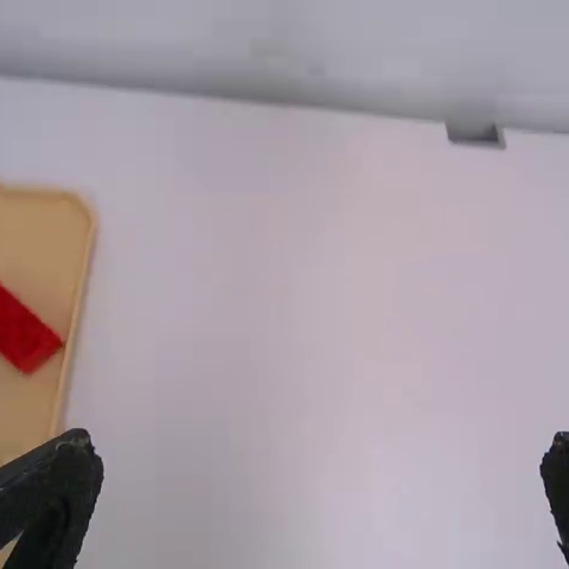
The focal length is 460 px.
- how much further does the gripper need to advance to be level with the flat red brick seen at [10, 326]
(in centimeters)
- 19 centimeters
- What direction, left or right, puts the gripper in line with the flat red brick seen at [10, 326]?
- Left
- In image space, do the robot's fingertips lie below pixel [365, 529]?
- No
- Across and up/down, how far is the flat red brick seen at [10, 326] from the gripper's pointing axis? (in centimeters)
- Left 21 centimeters / down 8 centimeters
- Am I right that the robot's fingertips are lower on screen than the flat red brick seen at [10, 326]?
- Yes
